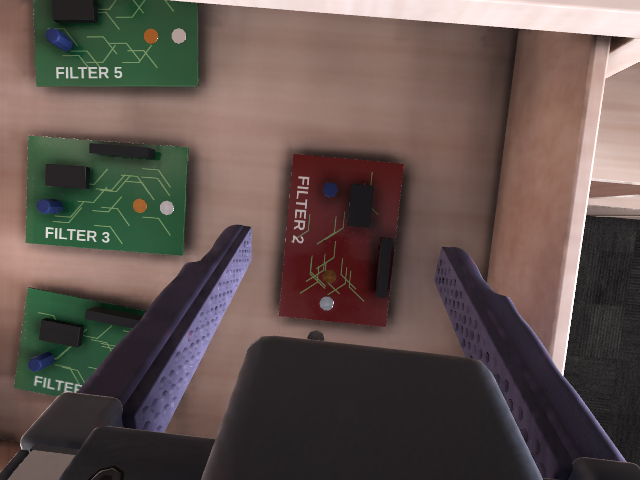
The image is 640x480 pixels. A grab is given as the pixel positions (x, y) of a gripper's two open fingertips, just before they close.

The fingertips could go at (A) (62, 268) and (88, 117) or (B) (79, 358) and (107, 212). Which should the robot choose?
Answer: A

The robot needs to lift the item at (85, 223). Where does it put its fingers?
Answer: [[107, 269], [113, 122]]

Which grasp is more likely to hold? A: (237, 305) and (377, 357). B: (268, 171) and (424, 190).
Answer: B

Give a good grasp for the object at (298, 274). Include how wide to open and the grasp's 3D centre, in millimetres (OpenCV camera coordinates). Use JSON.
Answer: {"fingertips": [[267, 233], [413, 248]], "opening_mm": 82, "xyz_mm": [11, 1, 216]}

